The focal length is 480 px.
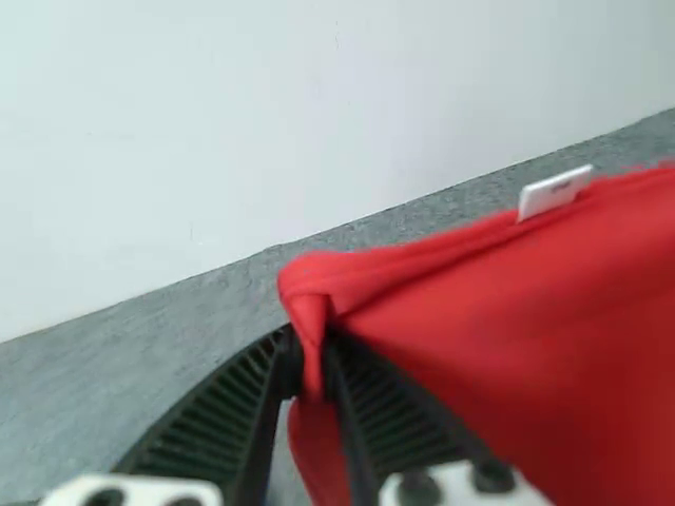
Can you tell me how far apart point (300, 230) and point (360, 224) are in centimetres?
6.4

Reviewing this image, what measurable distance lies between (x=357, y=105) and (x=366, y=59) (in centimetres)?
4.0

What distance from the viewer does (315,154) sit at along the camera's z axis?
0.444 metres

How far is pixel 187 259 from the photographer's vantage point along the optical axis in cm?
50.7

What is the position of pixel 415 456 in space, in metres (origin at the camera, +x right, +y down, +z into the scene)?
(0.014, 0.035, 0.083)

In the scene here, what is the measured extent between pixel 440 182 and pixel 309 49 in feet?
0.635

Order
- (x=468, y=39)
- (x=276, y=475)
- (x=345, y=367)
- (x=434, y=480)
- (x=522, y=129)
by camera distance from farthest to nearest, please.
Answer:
(x=522, y=129), (x=468, y=39), (x=276, y=475), (x=345, y=367), (x=434, y=480)

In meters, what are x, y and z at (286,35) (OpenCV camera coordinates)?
(-0.039, -0.170, 0.370)

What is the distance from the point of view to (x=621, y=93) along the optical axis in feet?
1.492

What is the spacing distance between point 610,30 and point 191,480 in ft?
1.604

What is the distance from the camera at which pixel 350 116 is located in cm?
42.4

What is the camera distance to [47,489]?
1.276ft

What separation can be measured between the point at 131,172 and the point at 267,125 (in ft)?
0.428

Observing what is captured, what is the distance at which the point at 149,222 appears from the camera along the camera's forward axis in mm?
467

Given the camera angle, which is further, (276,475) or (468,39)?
(468,39)

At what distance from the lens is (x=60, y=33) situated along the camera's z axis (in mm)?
349

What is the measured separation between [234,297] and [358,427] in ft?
1.335

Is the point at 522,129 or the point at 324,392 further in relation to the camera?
the point at 522,129

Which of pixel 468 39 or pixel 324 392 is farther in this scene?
pixel 468 39

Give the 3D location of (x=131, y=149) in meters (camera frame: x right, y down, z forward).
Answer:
(-0.179, -0.092, 0.415)

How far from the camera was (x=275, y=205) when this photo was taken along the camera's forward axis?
0.476 m

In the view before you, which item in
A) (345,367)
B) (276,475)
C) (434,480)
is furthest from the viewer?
(276,475)

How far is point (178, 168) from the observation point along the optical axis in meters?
0.432
